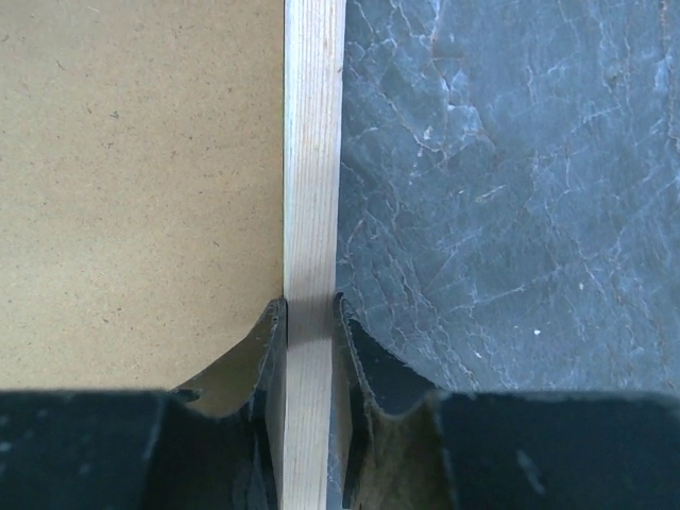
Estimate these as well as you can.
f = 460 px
Prompt: depth check: point (287, 339) beyond point (175, 97)? Return a boolean.
Response: True

Prompt: I want to know how far point (67, 308) is from the camera.
Response: 5.3 inches.

Prompt: From where the camera sits, does point (472, 207) lie nearer than point (197, 284)? Return a boolean.
Response: False

Prompt: how far away is point (67, 308) from point (507, 90)
Response: 6.3 inches.

Prompt: How far is point (175, 97) away from point (287, 339)?
Response: 3.2 inches.

Prompt: How far is point (261, 248) away from point (197, 284)?
Response: 0.9 inches.

